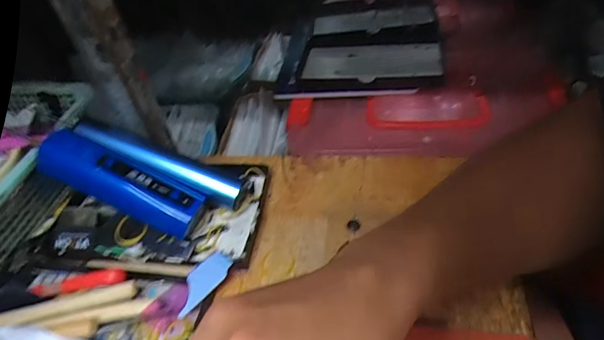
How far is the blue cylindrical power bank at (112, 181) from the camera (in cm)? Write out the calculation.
Opposite edges: (42, 144), (196, 221)
Real size: about 14.0 cm
Apparent size = sqrt((196 - 42)^2 + (221 - 144)^2) = 172 px
Focal length: about 410 px
Distance from the camera = focal length * real size / apparent size = 410 * 14.0 / 172 = 33.4 cm
